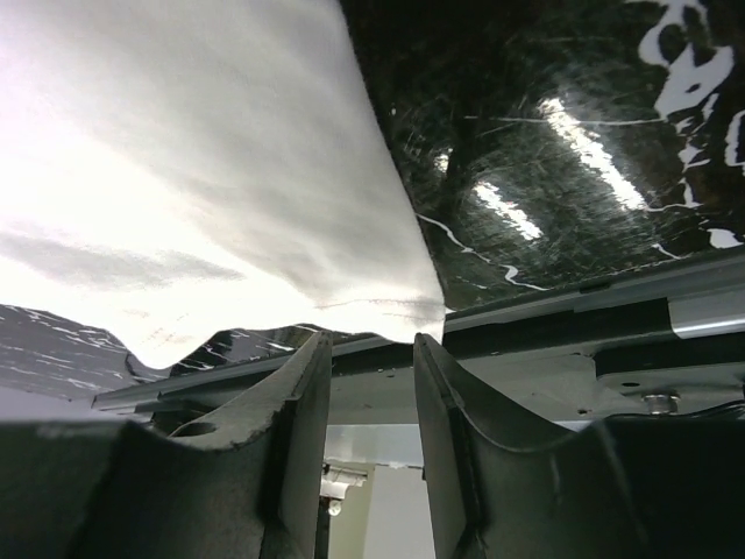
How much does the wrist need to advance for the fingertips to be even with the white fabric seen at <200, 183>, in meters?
0.010 m
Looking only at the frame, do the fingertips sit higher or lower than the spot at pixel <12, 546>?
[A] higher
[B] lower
A
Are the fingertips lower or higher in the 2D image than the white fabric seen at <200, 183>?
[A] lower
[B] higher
A
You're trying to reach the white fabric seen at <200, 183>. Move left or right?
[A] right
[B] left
B
